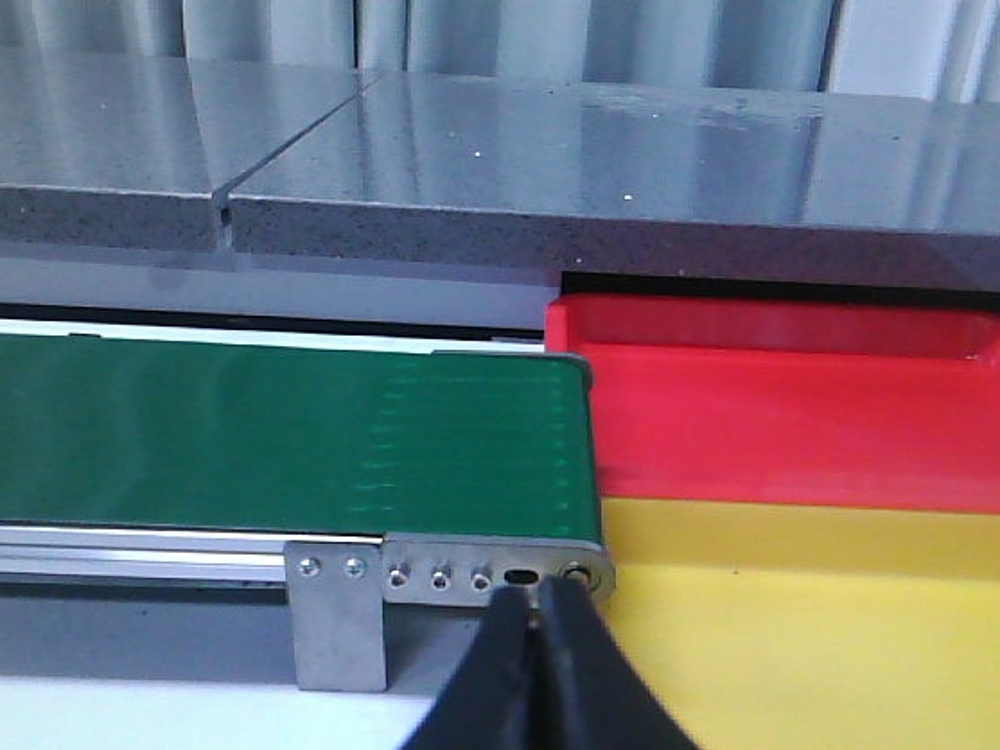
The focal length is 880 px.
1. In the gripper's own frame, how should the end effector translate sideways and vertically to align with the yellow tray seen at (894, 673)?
right by 0.138 metres, down by 0.149 metres
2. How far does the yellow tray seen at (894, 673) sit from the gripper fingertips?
approximately 0.280 metres
